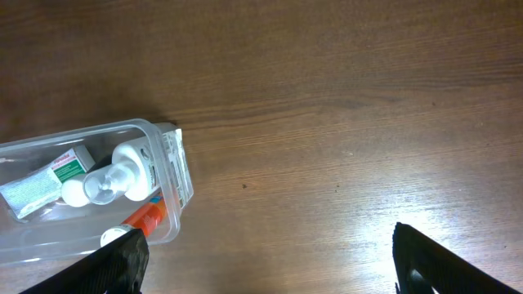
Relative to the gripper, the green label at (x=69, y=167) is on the left.
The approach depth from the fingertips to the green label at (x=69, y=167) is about 21.7 cm.
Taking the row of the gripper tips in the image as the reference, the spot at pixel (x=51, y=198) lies above it.
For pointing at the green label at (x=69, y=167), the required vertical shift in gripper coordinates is down.
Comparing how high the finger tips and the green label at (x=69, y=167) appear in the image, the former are lower.
